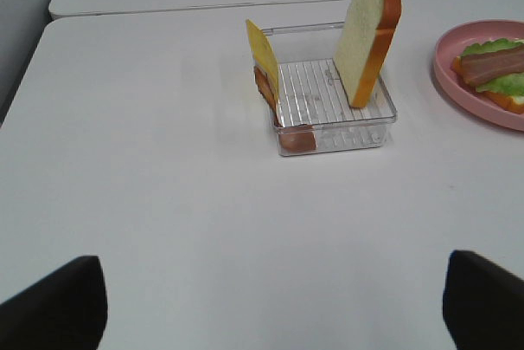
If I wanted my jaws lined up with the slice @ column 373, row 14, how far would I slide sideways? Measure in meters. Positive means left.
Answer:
-0.113
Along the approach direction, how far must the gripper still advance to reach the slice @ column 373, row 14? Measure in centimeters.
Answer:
39.2
